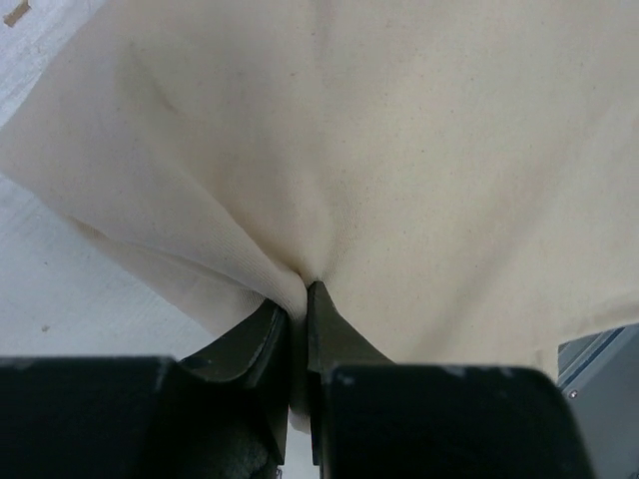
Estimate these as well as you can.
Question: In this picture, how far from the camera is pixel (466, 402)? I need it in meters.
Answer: 0.030m

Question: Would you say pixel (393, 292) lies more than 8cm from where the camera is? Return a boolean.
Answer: true

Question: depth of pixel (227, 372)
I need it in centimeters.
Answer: 6.6cm

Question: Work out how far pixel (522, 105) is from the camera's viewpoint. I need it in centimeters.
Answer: 17.5cm

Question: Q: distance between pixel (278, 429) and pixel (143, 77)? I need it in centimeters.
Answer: 12.3cm

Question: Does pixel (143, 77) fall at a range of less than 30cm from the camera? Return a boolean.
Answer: true

